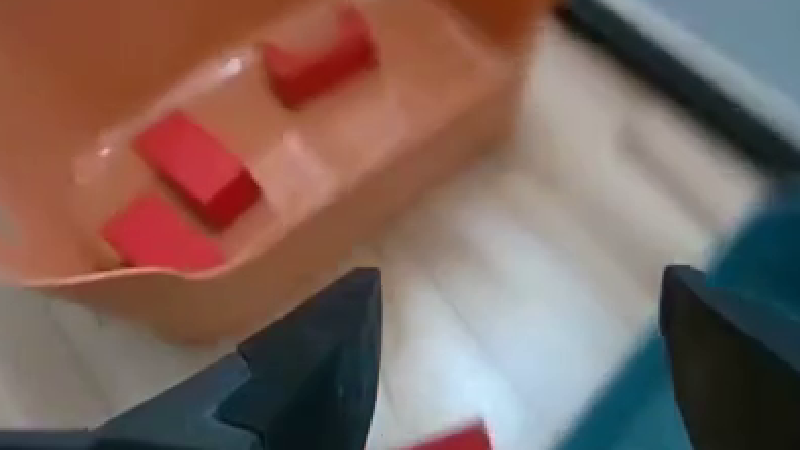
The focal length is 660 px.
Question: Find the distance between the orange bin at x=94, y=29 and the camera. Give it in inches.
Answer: 13.7 in

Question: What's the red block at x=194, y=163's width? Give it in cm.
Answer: 3.2 cm

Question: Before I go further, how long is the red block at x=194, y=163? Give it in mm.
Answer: 67 mm

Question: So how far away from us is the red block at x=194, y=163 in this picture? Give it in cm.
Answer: 33.0 cm

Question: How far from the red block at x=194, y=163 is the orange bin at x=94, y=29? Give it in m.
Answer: 0.097 m

